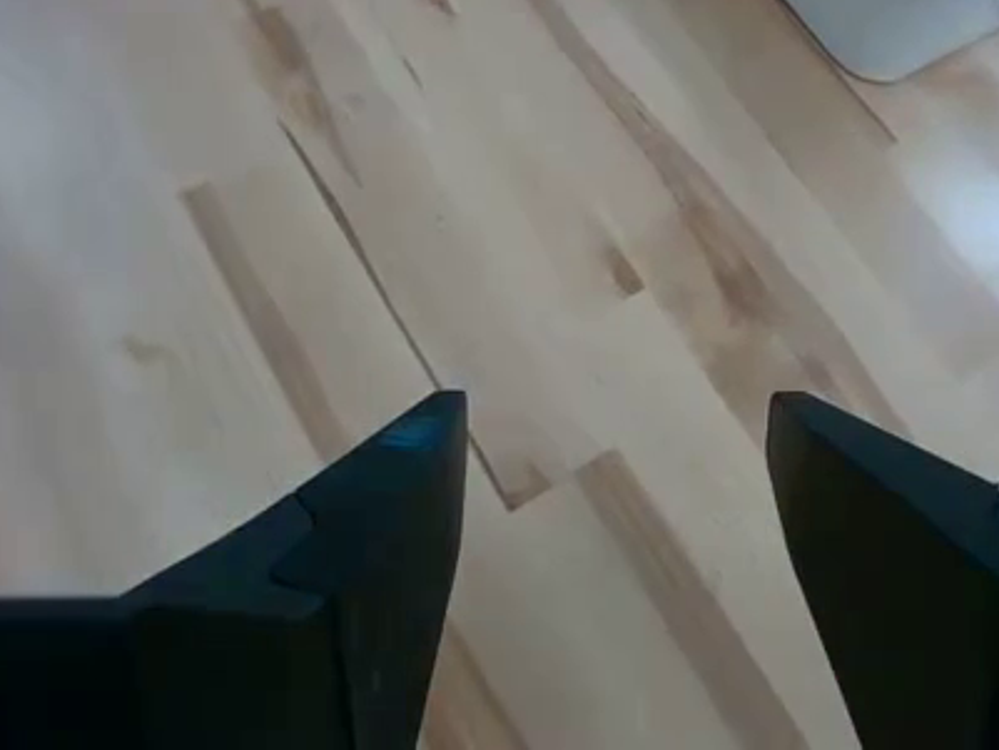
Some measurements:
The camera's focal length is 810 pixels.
**What vertical jog, in the tool frame, puts the fingertips in line with the white bin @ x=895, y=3? (in centimeters) Answer in a sentence.**
Aligning the fingers with the white bin, as seen in the wrist camera, takes a vertical move of 5.6 cm up.

**Does reaching the white bin mean moving the hand left or right? Answer in a sentence.**
Relative to the end effector, the white bin falls on the right.

**Is the gripper going to be short of the white bin even after moving 39 cm in the direction it points? (Y/N)**
N

